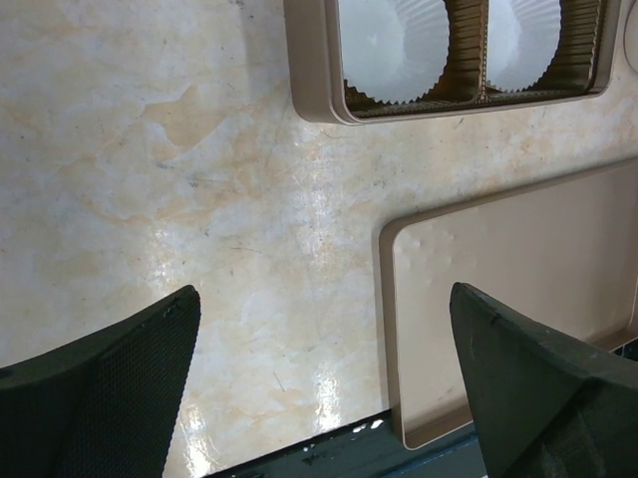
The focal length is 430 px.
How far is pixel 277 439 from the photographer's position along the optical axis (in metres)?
0.321

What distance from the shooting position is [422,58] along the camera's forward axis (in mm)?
258

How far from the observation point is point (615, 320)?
465 mm

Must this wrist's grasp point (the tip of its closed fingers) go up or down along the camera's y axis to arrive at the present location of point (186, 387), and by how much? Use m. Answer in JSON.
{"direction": "down", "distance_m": 0.077}

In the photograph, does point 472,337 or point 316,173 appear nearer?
point 472,337

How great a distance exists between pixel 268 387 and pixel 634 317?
16.75 inches

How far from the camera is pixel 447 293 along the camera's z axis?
34.6 cm

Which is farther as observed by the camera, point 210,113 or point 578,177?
point 578,177

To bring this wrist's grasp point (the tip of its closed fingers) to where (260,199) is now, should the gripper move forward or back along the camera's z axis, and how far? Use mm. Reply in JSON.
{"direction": "forward", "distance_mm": 115}

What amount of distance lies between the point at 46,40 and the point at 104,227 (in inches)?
3.66

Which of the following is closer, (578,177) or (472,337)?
(472,337)

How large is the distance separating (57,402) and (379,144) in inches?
9.80

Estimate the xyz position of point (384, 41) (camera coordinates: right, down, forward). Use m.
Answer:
(0.040, -0.121, 0.262)

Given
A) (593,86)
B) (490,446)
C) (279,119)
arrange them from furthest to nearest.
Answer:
(593,86)
(279,119)
(490,446)

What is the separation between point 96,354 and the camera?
87mm

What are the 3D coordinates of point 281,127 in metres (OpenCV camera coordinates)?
(-0.022, -0.066, 0.257)

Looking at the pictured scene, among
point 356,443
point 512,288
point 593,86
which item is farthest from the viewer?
point 512,288

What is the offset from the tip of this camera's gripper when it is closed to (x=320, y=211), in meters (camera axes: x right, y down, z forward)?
(-0.001, -0.037, 0.134)

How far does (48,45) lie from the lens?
20.1 cm

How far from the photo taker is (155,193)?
23.9 cm

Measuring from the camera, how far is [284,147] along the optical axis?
0.857 feet

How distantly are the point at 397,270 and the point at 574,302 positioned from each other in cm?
22.6

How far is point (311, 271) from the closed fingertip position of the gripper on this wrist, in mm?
144

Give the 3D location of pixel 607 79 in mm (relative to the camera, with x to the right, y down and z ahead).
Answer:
(186, -103, 272)

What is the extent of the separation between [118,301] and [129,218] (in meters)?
0.049

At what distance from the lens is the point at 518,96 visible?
266 mm

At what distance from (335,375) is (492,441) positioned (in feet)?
0.737
